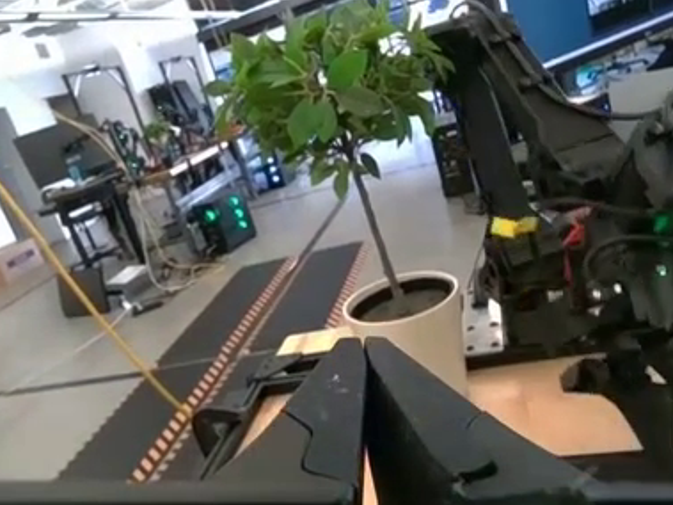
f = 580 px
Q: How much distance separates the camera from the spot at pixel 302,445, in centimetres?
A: Approximately 6.5cm.
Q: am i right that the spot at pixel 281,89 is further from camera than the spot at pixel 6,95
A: No.
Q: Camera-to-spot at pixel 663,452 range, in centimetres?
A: I'd say 42.1cm.
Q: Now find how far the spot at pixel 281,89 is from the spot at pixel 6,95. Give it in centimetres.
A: They're about 565.5cm apart.
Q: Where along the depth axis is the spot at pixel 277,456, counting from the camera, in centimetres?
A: Looks like 6.2cm.
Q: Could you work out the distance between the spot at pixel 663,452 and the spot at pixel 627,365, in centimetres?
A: Around 6.5cm, point to point.
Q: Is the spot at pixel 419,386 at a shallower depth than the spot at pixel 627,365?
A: Yes.
